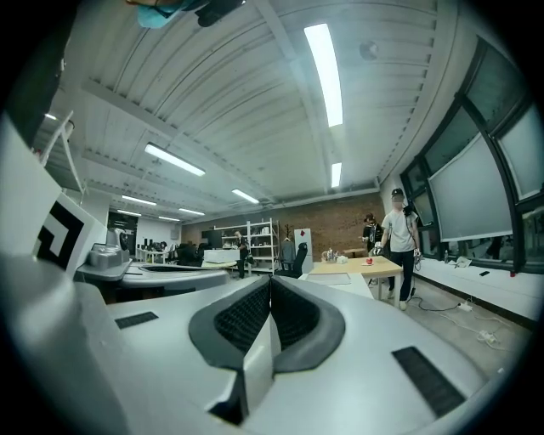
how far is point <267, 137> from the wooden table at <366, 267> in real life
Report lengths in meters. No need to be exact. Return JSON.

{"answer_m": 2.4}

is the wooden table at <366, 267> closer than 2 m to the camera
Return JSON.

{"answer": true}

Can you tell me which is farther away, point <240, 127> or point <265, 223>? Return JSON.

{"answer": "point <265, 223>"}

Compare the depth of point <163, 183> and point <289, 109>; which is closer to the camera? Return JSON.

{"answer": "point <289, 109>"}

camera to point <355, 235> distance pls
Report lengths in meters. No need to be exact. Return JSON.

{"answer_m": 3.7}

